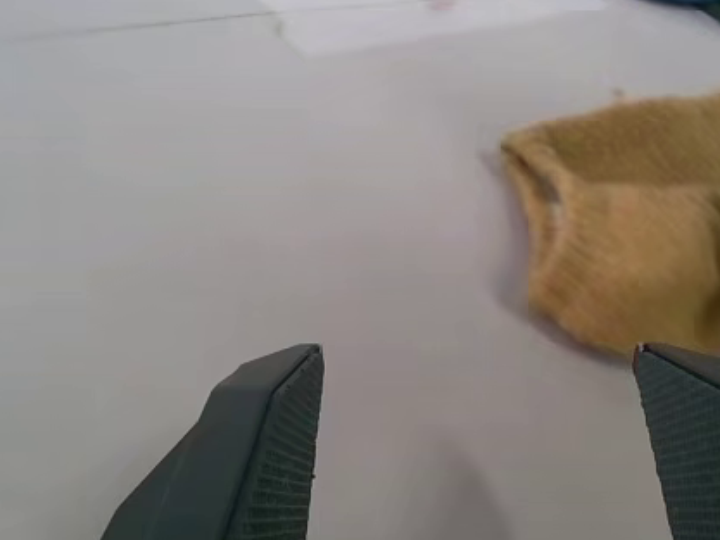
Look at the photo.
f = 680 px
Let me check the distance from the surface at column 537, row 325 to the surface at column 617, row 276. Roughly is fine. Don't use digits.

Twenty-two millimetres

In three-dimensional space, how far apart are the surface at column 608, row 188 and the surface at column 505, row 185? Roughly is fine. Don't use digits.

Thirty-eight millimetres

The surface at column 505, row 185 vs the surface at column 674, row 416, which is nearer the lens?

The surface at column 674, row 416

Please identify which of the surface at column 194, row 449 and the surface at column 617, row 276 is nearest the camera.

The surface at column 194, row 449

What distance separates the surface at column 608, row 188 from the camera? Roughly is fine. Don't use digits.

One hundred seventy-one millimetres

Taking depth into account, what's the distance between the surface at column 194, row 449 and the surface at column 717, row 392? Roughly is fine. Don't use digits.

Fifty-nine millimetres

